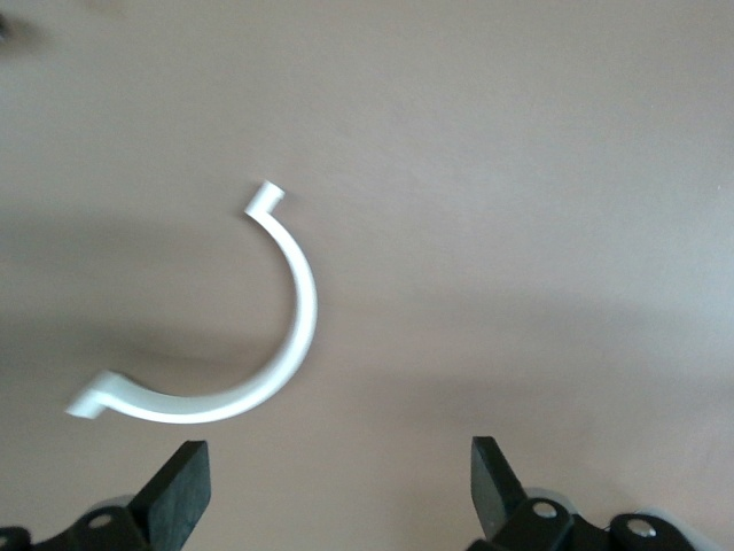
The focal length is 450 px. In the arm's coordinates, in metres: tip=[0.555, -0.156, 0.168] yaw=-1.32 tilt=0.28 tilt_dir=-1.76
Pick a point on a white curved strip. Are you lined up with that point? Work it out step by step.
White curved strip: at (112, 390)
Spot straight below the gripper: (297, 322)
Gap right in the picture ≈ -0.124 m
Gap up in the picture ≈ -0.033 m
Picture right, in the arm's axes = (cos(yaw), sin(yaw)) = (cos(-1.32), sin(-1.32)) = (0.248, -0.969)
Picture up, in the arm's axes = (-sin(yaw), cos(yaw)) = (0.969, 0.248)
Move = gap right × picture right + gap up × picture up = -0.124 × (0.248, -0.969) + (-0.033) × (0.969, 0.248) = (-0.063, 0.112) m
Goal = tip + move = (0.555, -0.156) + (-0.063, 0.112) = (0.492, -0.044) m
Length of the move = √((-0.063)² + 0.112²) = 0.129 m
Lined up (within 0.02 m)? 0.129 ≥ 0.02, so no
